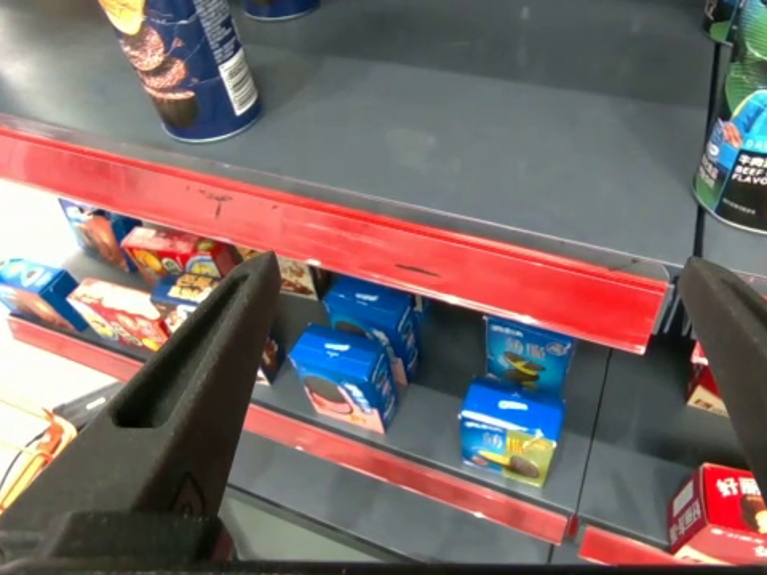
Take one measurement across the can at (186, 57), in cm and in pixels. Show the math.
Physical size ≈ 6.1 cm
Endpoints: (141, 80), (235, 34)
Apparent size = √((235 - 141)² + (80 - 34)²) = 105 px
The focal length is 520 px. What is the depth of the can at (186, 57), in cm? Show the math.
Depth = focal length · physical size / apparent size = 520 · 6.1 / 105 = 30.2 cm
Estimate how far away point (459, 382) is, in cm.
63.4
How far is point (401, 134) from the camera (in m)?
0.327
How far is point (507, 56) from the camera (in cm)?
37.7
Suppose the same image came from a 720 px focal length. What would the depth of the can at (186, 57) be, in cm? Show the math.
Depth = focal length · physical size / apparent size = 720 · 6.1 / 105 = 41.8 cm
